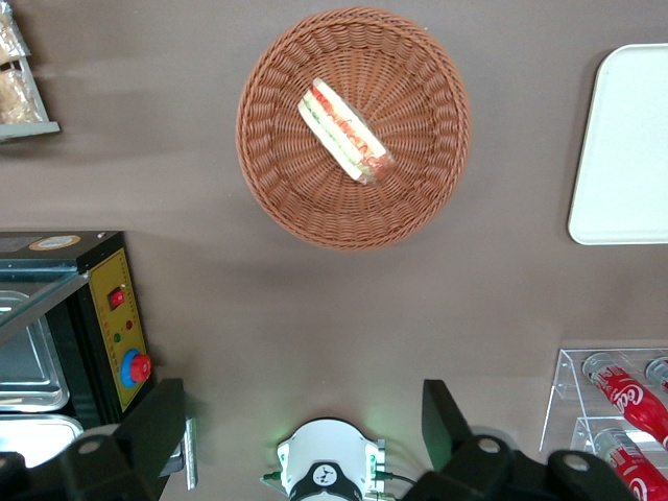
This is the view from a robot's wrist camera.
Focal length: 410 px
In the camera's frame, with x right, y up, z backward, what is the (x, y, z) position of the sandwich in cm?

[0.9, 14.5, -46.4]

I need the 3D location of the red button in the camera's coordinate frame (x right, y up, z backward). What is it in cm?

[-31.9, -6.3, -58.6]

